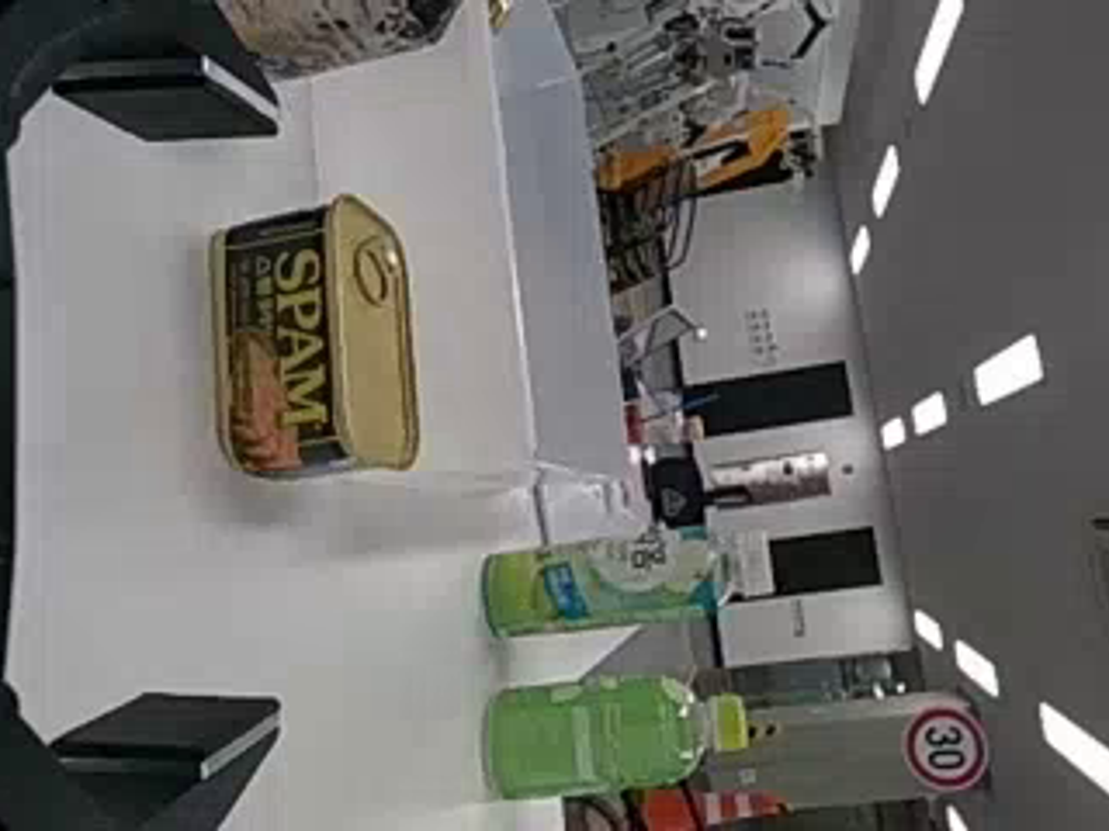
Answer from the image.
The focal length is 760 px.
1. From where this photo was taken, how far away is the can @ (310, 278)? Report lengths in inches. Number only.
10.3
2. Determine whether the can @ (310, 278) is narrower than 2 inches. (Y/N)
N
